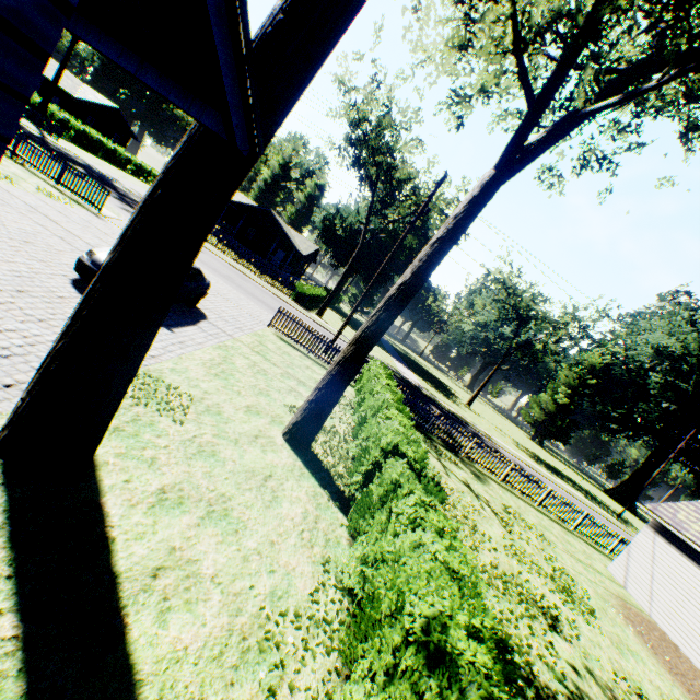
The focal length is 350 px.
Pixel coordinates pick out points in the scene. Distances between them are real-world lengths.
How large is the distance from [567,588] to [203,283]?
16.1 meters

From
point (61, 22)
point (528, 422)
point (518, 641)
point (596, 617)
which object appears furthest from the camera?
point (528, 422)

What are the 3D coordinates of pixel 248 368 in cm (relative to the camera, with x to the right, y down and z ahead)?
(-332, 59, 1148)

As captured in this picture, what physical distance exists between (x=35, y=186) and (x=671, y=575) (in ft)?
102

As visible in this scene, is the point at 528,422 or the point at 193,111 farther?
the point at 528,422

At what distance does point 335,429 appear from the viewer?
11.3 m

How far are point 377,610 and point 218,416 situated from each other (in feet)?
16.8

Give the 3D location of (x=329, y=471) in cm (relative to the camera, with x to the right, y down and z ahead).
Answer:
(-49, 296, 848)

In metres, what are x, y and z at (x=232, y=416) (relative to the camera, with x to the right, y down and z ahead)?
(-2.74, 1.54, 8.16)

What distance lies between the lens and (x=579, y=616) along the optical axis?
10.0m

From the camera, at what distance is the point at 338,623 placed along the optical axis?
493cm

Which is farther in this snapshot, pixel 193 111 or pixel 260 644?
pixel 260 644

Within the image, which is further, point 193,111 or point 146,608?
point 146,608

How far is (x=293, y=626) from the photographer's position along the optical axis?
14.7ft

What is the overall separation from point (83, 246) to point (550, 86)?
46.9ft

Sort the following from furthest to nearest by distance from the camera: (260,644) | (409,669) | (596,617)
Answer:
1. (596,617)
2. (260,644)
3. (409,669)

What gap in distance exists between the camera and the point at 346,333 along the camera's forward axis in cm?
3788

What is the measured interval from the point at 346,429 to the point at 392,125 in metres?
26.3

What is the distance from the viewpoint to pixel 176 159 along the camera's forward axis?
12.4 ft

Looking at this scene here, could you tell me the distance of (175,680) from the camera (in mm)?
3293

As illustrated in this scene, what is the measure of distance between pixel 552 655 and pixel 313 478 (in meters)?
6.20

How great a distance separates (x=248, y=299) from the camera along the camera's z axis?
70.7ft

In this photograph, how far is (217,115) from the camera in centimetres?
279
